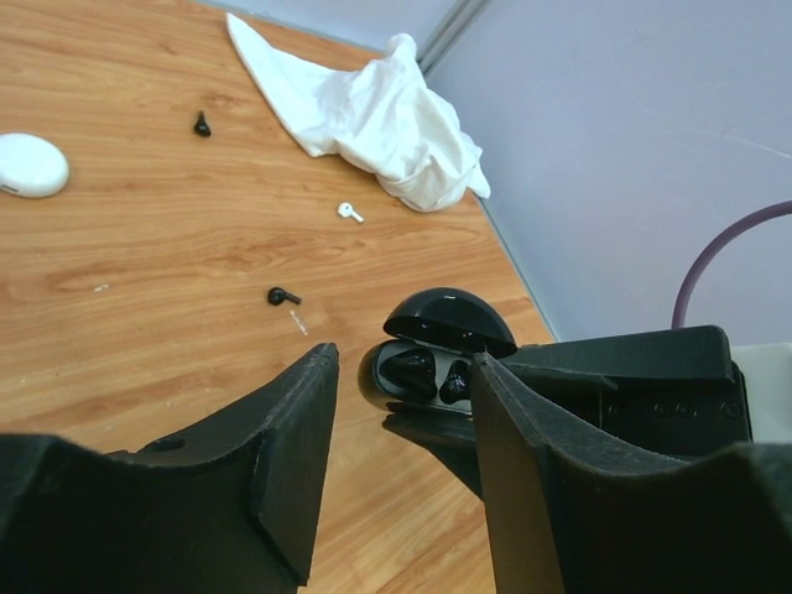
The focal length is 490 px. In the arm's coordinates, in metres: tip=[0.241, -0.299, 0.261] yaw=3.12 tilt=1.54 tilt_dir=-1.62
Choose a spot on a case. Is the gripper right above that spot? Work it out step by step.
Case: at (433, 359)
Going straight down, the gripper lands at: (389, 369)
Error right in the image: about 0.014 m
Error up in the image: about 0.006 m
Image right, in the arm's axes = (cos(yaw), sin(yaw)) = (cos(3.12), sin(3.12)) = (-1.000, 0.022)
Image up, in the arm's axes = (-sin(yaw), cos(yaw)) = (-0.022, -1.000)
Move = error right * image right + error up * image up = 0.014 * (-1.000, 0.022) + 0.006 * (-0.022, -1.000) = (-0.014, -0.006) m
Goal = tip + move = (0.241, -0.299) + (-0.014, -0.006) = (0.227, -0.305) m
Distance to move = sqrt((-0.014)^2 + (-0.006)^2) = 0.015 m
Lined up (within 0.02 m)? 0.015 < 0.02, so yes
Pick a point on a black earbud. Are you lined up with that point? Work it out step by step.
Black earbud: at (282, 296)
Going straight down, the gripper lands at: (389, 369)
Error right in the image: about 0.032 m (as if seen from straight overhead; perspective puts the point's pixel left of the landing spot)
Error up in the image: about 0.189 m
Image right, in the arm's axes = (cos(yaw), sin(yaw)) = (cos(3.12), sin(3.12)) = (-1.000, 0.022)
Image up, in the arm's axes = (-sin(yaw), cos(yaw)) = (-0.022, -1.000)
Move = error right * image right + error up * image up = 0.032 * (-1.000, 0.022) + 0.189 * (-0.022, -1.000) = (-0.036, -0.188) m
Goal = tip + move = (0.241, -0.299) + (-0.036, -0.188) = (0.205, -0.487) m
Distance to move = sqrt((-0.036)^2 + (-0.188)^2) = 0.191 m
Lined up (within 0.02 m)? 0.191 >= 0.02, so no
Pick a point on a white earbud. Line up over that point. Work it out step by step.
White earbud: at (349, 210)
Going straight down, the gripper lands at: (389, 369)
Error right in the image: about 0.083 m (as if seen from straight overhead; perspective puts the point's pixel left of the landing spot)
Error up in the image: about 0.331 m
Image right, in the arm's axes = (cos(yaw), sin(yaw)) = (cos(3.12), sin(3.12)) = (-1.000, 0.022)
Image up, in the arm's axes = (-sin(yaw), cos(yaw)) = (-0.022, -1.000)
Move = error right * image right + error up * image up = 0.083 * (-1.000, 0.022) + 0.331 * (-0.022, -1.000) = (-0.090, -0.329) m
Goal = tip + move = (0.241, -0.299) + (-0.090, -0.329) = (0.151, -0.628) m
Distance to move = sqrt((-0.090)^2 + (-0.329)^2) = 0.341 m
Already lined up (within 0.02 m)? 0.341 >= 0.02, so no
